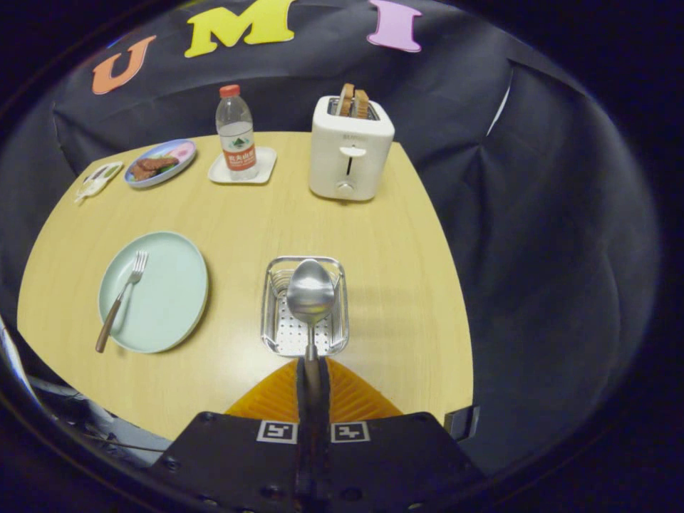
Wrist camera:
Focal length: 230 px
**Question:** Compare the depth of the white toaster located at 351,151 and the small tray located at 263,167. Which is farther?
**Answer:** The small tray

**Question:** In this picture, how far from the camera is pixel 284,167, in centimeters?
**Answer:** 44.9 centimeters

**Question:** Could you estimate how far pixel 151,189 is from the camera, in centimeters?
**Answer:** 36.6 centimeters

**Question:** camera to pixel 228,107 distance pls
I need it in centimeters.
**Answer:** 24.7 centimeters

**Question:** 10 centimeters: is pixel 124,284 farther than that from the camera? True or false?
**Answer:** True

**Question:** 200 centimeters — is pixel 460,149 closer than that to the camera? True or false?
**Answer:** True

